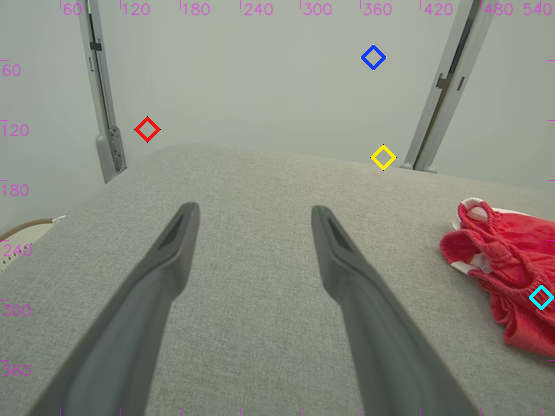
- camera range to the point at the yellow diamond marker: 89.9 centimetres
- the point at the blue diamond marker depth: 75.8 centimetres
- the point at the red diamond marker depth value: 90.6 centimetres
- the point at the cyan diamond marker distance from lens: 22.8 centimetres
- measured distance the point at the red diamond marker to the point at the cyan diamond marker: 99.1 centimetres
